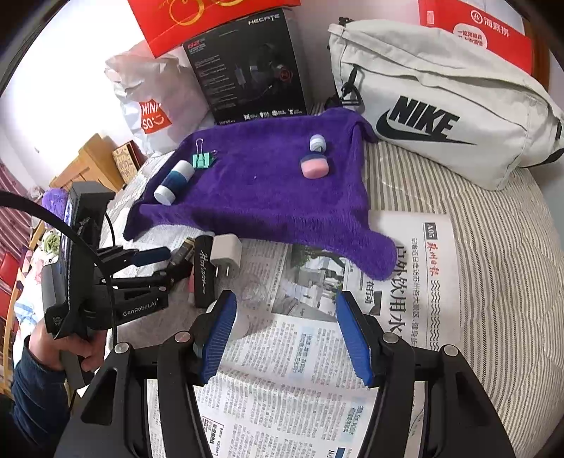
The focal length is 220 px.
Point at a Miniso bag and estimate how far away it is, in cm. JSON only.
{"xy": [155, 102], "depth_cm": 30.9}
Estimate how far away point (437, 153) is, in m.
0.226
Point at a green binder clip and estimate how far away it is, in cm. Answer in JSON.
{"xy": [203, 159], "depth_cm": 34.0}
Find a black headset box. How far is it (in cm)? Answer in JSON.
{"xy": [247, 70], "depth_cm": 31.1}
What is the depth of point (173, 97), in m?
0.324
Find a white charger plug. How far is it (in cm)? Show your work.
Position in the image: (226, 254)
Edges: (210, 253), (241, 256)
Size in pixels = sqrt((241 - 210)^2 + (256 - 253)^2) = 31 px
True size: about 3.2 cm
Distance = focal length * true size / size in pixels = 220 * 3.2 / 31 = 22.7 cm
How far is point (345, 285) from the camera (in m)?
0.189
